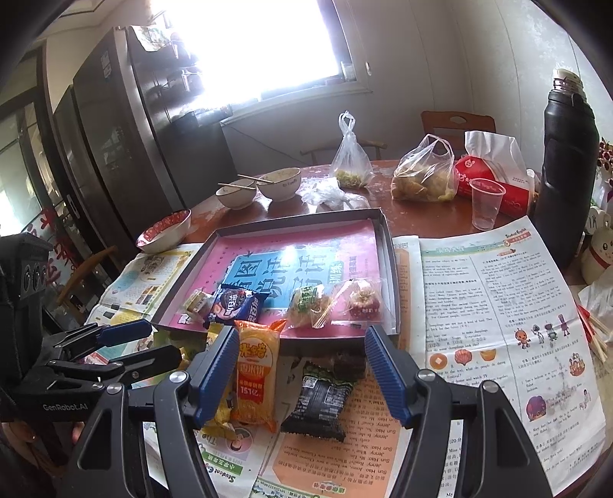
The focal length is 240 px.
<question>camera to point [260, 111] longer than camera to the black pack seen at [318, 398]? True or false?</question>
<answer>true</answer>
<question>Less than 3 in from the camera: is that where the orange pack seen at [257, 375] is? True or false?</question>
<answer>false</answer>
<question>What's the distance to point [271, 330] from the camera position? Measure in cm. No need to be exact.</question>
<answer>19 cm, roughly.</answer>
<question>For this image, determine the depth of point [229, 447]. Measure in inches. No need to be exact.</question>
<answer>Around 6 in.</answer>
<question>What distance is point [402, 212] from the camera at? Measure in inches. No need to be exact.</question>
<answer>About 16 in.</answer>
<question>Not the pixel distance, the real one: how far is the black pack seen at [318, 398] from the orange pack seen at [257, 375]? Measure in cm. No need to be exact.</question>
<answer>Estimated: 5 cm.</answer>
